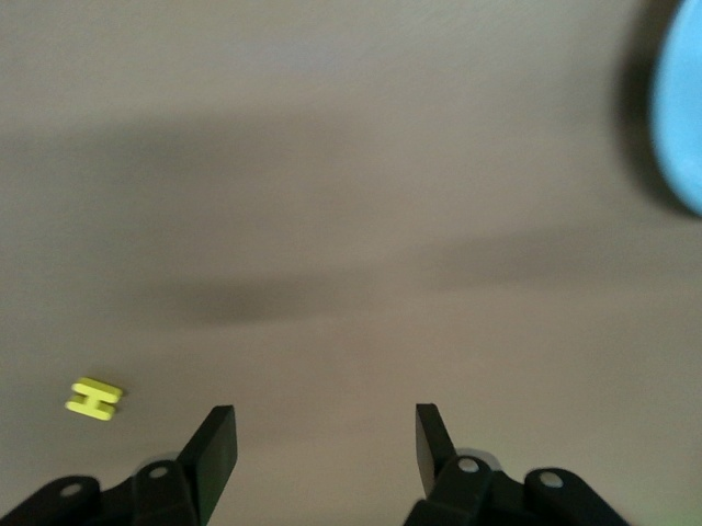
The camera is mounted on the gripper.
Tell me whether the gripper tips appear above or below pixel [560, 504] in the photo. above
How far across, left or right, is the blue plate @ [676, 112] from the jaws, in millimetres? 198 millimetres to the right
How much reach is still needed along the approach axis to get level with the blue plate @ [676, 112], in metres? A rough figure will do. 0.09 metres
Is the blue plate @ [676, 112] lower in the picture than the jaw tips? no
